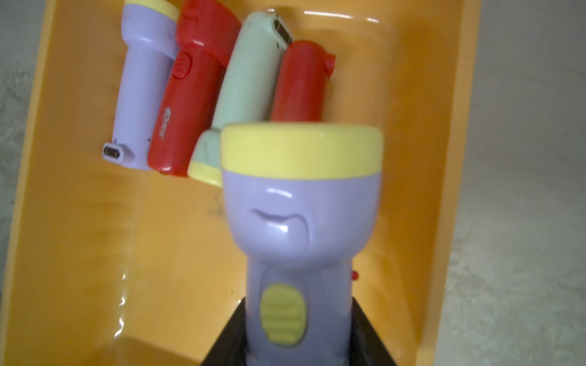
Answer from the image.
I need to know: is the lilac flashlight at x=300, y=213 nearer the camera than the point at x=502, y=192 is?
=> yes
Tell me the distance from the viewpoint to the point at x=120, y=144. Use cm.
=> 17.5 centimetres
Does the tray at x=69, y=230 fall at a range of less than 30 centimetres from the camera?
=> yes
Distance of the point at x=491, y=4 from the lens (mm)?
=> 168 millimetres
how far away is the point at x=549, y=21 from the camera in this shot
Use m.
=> 0.161 metres
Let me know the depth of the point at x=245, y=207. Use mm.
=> 63 millimetres
